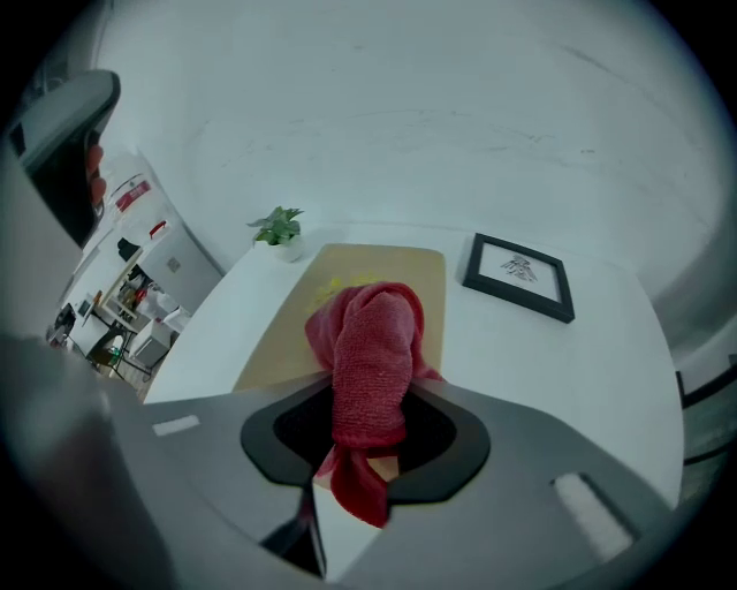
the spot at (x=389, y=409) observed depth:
7 cm
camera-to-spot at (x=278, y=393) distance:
7 cm
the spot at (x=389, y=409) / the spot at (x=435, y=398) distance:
2 cm
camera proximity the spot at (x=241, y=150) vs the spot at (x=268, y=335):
the spot at (x=268, y=335)
